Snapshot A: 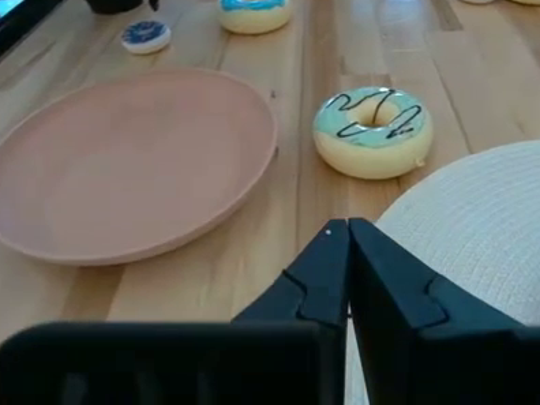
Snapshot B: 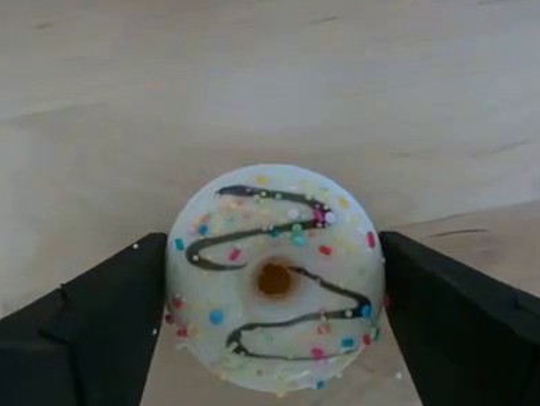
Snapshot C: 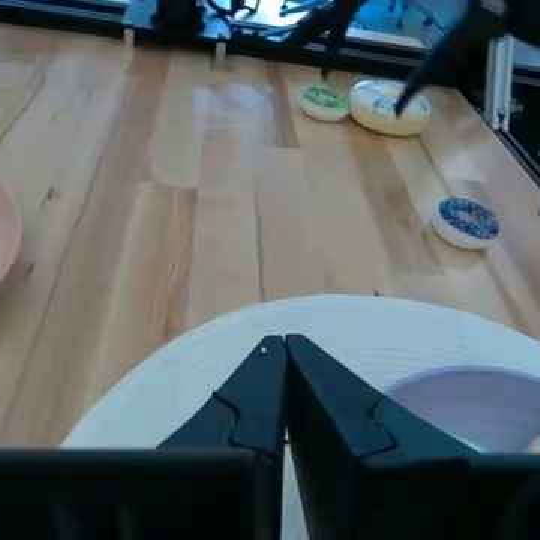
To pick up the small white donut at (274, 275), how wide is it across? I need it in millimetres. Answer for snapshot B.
About 44 mm.
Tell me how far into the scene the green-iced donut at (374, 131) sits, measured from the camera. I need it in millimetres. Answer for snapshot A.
295 mm, roughly.
